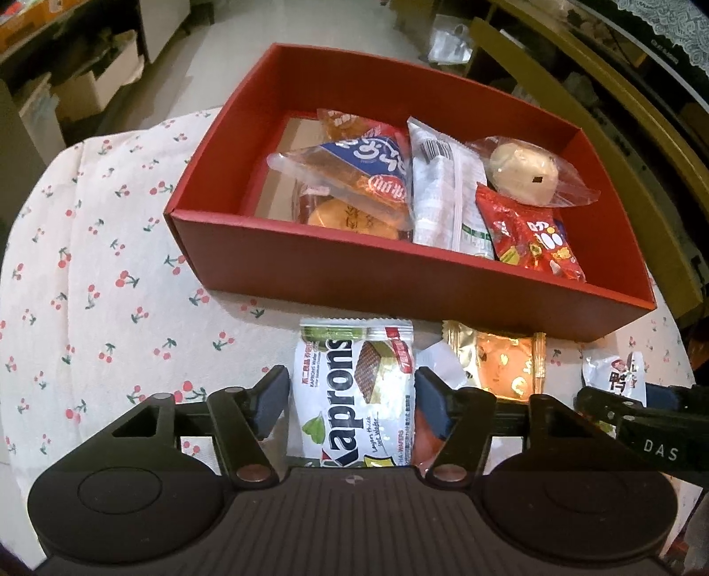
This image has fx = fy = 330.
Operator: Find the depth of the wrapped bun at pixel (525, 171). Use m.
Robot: ~0.201m.
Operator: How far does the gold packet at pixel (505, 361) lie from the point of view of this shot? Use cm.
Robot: ~18.3cm.
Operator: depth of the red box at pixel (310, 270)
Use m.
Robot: ~0.154m.
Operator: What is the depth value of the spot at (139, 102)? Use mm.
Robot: ~672mm.
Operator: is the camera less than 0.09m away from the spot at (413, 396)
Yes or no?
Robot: No.
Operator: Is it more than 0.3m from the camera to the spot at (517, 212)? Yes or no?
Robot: No.
